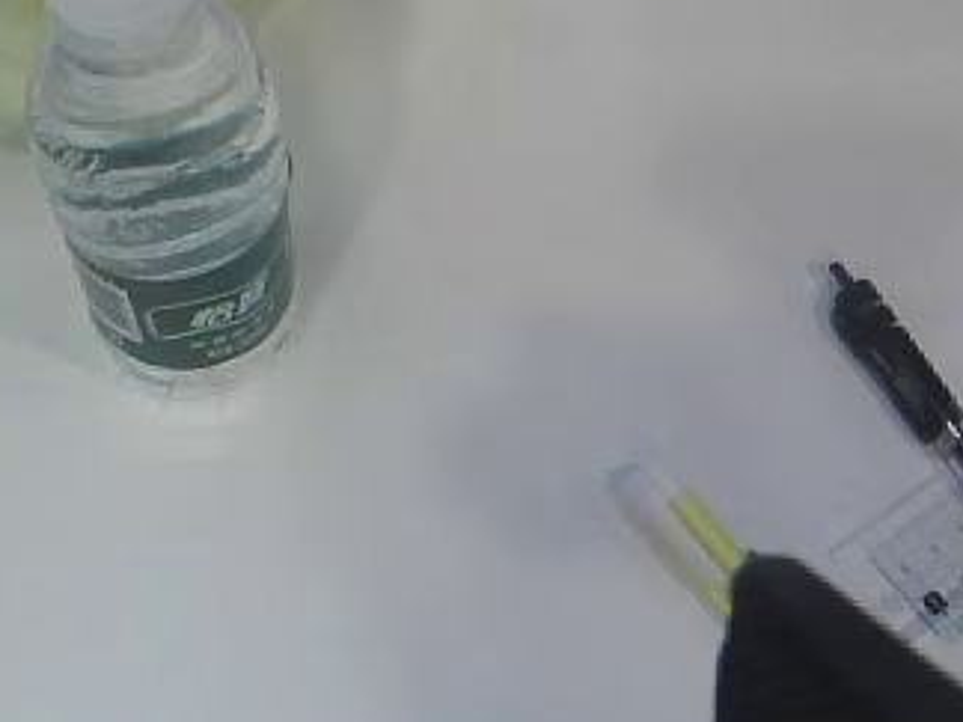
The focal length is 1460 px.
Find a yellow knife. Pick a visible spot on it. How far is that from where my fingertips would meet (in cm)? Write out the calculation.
Where the fingertips would meet: at (334, 665), depth ≈ 12.0 cm
Yellow knife: at (679, 524), depth ≈ 39.7 cm
Forward = object depth - fingertip depth = 39.7 - 12.0 = 27.7 cm
Right of the fingertips ≈ 9.9 cm
Down from the fingertips ≈ 3.4 cm
Straight-line distance = √(forward² + right² + down²) = √(27.7² + 9.9² + 3.4²) = 29.6 cm
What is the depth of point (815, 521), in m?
0.40
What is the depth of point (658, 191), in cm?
45.4
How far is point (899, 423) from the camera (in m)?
0.41
